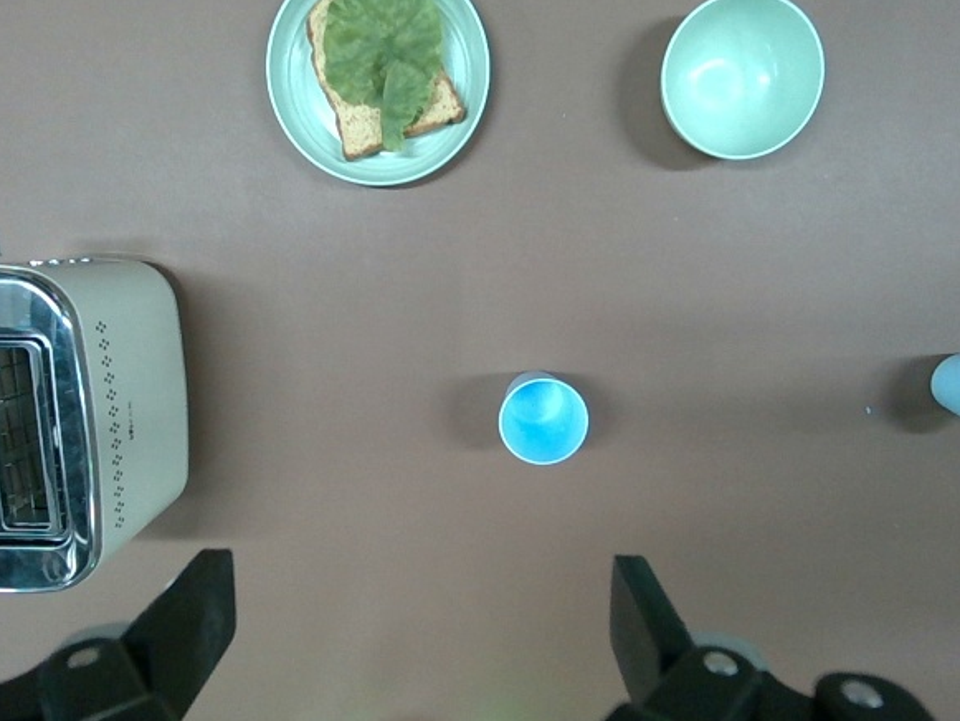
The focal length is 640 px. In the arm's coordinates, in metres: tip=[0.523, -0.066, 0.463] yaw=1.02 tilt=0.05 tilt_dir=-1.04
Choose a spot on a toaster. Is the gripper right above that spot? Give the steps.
Toaster: pixel (65, 349)
Going straight down, the gripper lands at: (465, 348)
Error right in the image ≈ -0.281 m
Error up in the image ≈ 0.028 m
Image right, in the arm's axes = (cos(yaw), sin(yaw)) = (cos(1.02), sin(1.02)) = (0.523, 0.852)
Image up, in the arm's axes = (-sin(yaw), cos(yaw)) = (-0.852, 0.523)
Move = error right × image right + error up × image up = -0.281 × (0.523, 0.852) + 0.028 × (-0.852, 0.523) = (-0.171, -0.225) m
Goal = tip + move = (0.523, -0.066) + (-0.171, -0.225) = (0.352, -0.291) m
Length of the move = √((-0.171)² + (-0.225)²) = 0.283 m
Lined up (within 0.02 m)? 0.283 ≥ 0.02, so no
